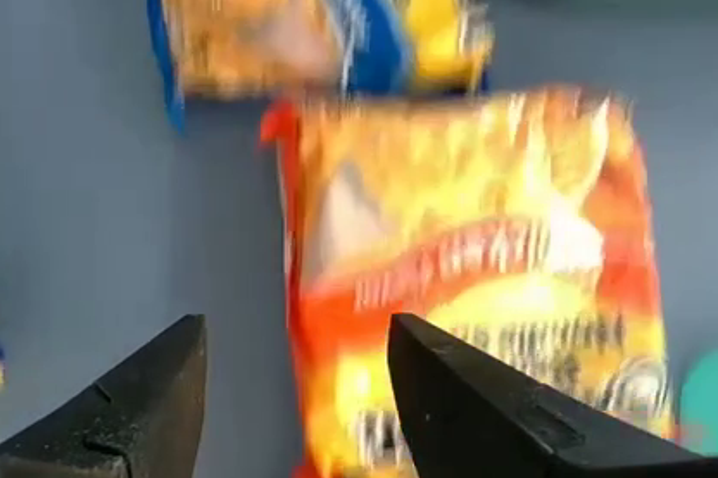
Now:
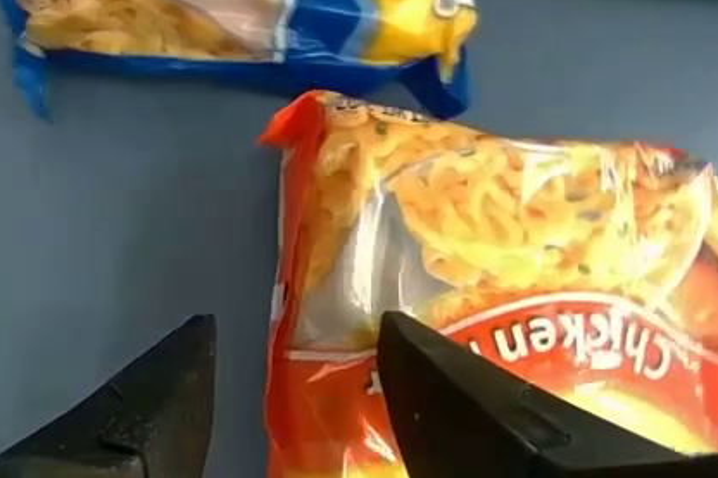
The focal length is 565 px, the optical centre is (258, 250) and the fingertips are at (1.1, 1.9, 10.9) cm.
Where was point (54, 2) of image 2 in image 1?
[194, 54]
